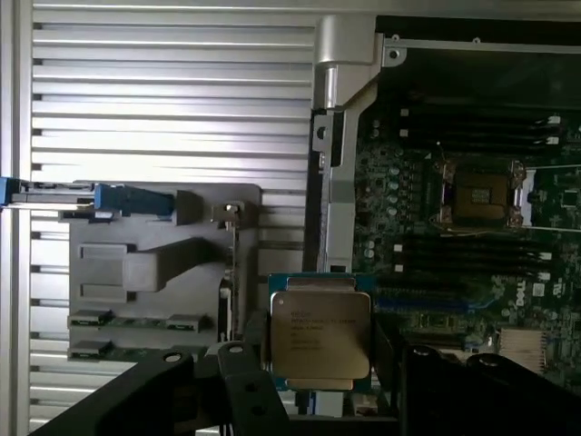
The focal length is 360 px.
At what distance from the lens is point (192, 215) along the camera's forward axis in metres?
0.391

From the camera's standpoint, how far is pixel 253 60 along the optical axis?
0.395m

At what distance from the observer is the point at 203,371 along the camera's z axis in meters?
0.103

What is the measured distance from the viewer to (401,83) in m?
0.311

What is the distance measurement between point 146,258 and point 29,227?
25.5cm

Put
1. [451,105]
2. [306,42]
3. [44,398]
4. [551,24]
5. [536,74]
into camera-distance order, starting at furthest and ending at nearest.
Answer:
1. [44,398]
2. [306,42]
3. [451,105]
4. [536,74]
5. [551,24]

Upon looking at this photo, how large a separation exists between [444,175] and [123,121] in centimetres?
35.8

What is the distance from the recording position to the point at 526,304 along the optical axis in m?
0.372

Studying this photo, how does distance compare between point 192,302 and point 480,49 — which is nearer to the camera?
point 480,49

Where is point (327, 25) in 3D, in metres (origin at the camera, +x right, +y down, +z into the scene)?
(0.024, -0.124, 0.223)

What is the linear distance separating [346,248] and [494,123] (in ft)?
0.824

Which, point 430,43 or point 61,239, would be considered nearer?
point 430,43

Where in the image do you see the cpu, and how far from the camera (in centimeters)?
(320, 332), 14.1 centimeters

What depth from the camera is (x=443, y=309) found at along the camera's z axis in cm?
37.5

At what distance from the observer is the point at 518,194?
36.2cm

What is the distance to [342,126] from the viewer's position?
24.0cm

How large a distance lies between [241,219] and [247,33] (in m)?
0.209

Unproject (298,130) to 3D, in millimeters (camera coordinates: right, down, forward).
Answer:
(9, -102, 396)
